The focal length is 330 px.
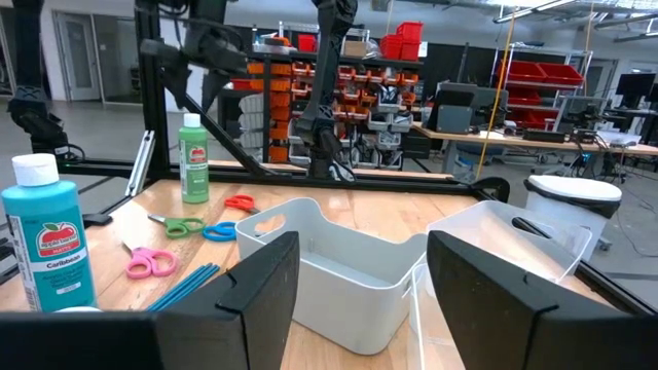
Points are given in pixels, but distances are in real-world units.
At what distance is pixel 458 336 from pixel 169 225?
1.675 ft

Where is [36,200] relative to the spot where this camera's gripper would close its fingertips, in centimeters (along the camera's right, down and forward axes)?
(-24.3, -0.8, 15.3)

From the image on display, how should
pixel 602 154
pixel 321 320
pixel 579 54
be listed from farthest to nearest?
pixel 579 54 → pixel 602 154 → pixel 321 320

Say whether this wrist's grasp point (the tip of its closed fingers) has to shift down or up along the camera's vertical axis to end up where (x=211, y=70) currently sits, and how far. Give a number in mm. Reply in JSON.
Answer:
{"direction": "up", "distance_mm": 223}

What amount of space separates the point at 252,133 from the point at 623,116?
327.3cm

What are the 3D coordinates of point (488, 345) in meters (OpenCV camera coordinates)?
(0.035, 0.035, 0.073)

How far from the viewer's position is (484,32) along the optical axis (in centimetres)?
432.0

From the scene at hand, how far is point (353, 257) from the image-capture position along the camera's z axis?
442mm

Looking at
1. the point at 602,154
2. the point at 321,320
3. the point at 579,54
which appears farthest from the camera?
the point at 579,54

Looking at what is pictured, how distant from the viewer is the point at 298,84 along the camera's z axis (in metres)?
2.424

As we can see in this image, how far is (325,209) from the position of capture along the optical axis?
63.8cm

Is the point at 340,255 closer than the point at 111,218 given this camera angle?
Yes

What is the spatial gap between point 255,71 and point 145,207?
7.003ft

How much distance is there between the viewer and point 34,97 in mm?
668

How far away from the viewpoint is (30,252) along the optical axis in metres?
0.267

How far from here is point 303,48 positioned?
2303mm

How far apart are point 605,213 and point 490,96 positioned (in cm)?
104.3

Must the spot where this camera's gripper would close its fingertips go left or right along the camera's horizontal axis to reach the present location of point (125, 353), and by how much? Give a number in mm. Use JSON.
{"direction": "left", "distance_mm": 33}

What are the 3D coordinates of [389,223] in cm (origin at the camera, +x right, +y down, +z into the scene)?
(10.5, 6.5, 59.6)

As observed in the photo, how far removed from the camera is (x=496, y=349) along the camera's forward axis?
0.230 feet

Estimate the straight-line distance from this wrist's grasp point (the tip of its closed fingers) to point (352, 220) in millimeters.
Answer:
493

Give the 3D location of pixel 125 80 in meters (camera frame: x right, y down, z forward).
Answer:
(-3.028, -1.576, 4.905)

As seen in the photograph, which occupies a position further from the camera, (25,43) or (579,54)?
(579,54)

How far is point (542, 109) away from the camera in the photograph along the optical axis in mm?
3552

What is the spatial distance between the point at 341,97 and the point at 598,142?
1.847m

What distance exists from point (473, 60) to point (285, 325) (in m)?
4.509
